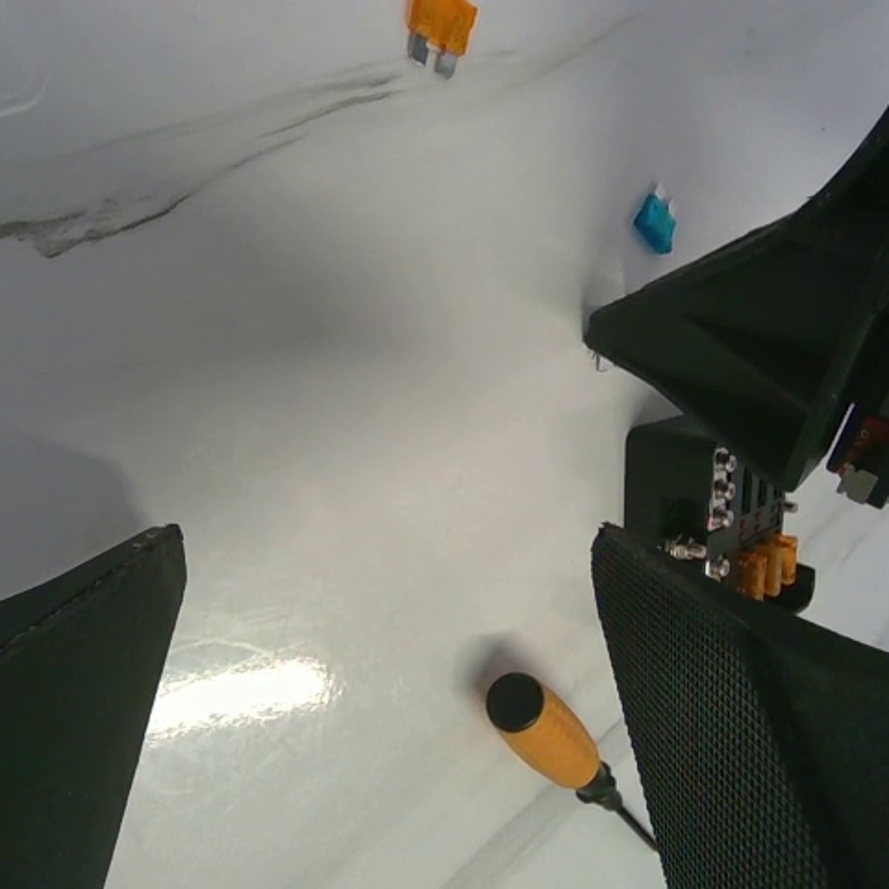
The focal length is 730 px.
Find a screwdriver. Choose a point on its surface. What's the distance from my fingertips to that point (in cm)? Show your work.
Where the fingertips would meet: pixel (357, 534), depth ≈ 15.0 cm
Screwdriver: pixel (532, 721), depth ≈ 21.5 cm
Ahead = object depth - fingertip depth = 21.5 - 15.0 = 6.5 cm
Right of the fingertips ≈ 4.9 cm
Down from the fingertips ≈ 6.3 cm
Total distance = √(ahead² + right² + down²) = √(6.5² + 4.9² + 6.3²) = 10.3 cm
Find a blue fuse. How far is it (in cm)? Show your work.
Location: (656, 217)
Edges: (654, 189), (654, 250)
Apparent size = 250 - 189 = 61 px
True size ≈ 2.0 cm
Depth = focal length × true size / apparent size = 730 × 2.0 / 61 = 23.9 cm
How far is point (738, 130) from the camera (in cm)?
27.3
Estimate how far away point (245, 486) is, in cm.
17.1
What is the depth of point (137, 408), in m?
0.153
